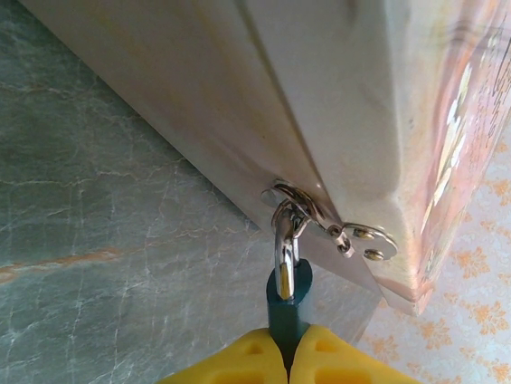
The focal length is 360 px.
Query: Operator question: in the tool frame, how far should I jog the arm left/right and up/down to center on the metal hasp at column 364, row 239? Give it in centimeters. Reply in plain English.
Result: Move the gripper 1.8 cm to the right and 3.1 cm up.
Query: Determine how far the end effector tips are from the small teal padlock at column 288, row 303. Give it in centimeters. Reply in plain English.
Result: Roughly 2.0 cm.
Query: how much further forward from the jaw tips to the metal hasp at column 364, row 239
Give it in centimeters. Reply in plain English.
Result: I'd say 0.5 cm.
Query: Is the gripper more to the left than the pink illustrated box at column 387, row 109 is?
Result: Yep.
